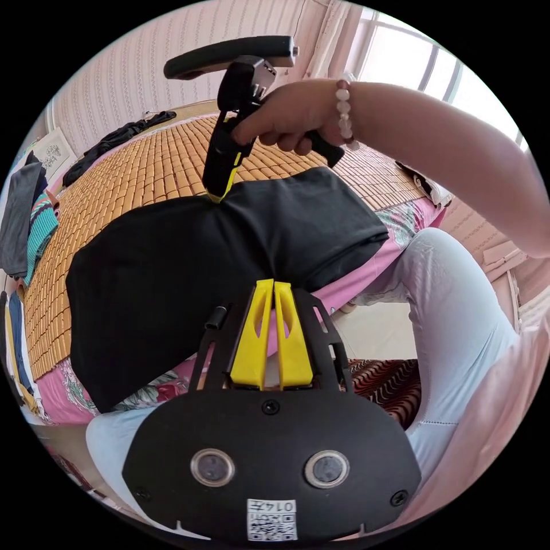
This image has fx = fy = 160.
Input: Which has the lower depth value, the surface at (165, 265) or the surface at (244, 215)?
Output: The surface at (165, 265).
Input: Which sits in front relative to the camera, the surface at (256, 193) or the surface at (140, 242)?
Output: The surface at (140, 242).
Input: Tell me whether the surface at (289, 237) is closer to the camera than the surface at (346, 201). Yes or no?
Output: Yes.
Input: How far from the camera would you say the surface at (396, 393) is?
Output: 20.5 cm.
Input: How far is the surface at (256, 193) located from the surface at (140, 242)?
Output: 20.1 cm.
